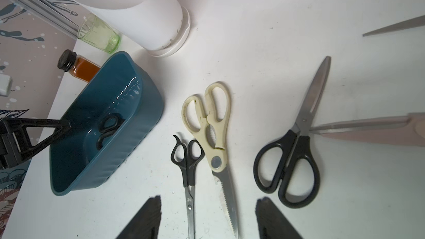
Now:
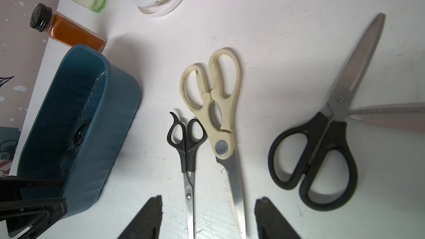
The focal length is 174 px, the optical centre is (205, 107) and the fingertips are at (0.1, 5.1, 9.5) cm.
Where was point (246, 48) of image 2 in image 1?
[234, 82]
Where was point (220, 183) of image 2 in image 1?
[216, 193]
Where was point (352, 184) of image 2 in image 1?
[316, 185]
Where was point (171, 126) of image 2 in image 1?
[174, 146]
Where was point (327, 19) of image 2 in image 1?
[291, 60]
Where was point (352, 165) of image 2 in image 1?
[316, 170]
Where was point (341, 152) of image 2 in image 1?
[307, 160]
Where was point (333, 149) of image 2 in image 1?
[301, 157]
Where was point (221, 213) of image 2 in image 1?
[217, 220]
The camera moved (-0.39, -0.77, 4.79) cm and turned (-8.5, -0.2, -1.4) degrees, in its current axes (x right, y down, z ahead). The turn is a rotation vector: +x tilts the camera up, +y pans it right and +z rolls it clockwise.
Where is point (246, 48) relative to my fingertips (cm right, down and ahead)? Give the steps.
Match in image 1: (234, 82)
Lens distortion: small
Without the rotation = (234, 82) rotated by (8.5, 0.2, 1.4) degrees = (237, 56)
Shift in x = 237 - 246 = -9 px, too small to triangulate
Depth ~ 21.1 cm
Right of the camera ~ 5.0 cm
Down from the camera ~ -6.6 cm
From the fingertips = (right, down, depth) - fingertips = (5.0, -6.6, 21.1) - (0.1, 5.1, 9.5) = (4.9, -11.7, 11.6) cm
Would the fingertips close on that exact spot? no
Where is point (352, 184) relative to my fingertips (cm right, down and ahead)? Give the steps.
Match in image 1: (316, 185)
Lens distortion: small
Without the rotation = (316, 185) rotated by (8.5, 0.2, 1.4) degrees = (309, 158)
Shift in x = 309 - 352 = -43 px
Pixels from centre = 309 - 205 = 104 px
Depth = (focal length * move right - pixels from centre * move ahead) / shift = (174 * (-0.39) - 104 * 4.79) / (-43) = (-67.86 - 498.16) / (-43) = -566.02 / (-43) = 13.2 cm
Right of the camera ~ 11.2 cm
Down from the camera ~ 5.5 cm
From the fingertips = (right, down, depth) - fingertips = (11.2, 5.5, 13.2) - (0.1, 5.1, 9.5) = (11.1, 0.4, 3.7) cm
Would the fingertips close on that exact spot? no
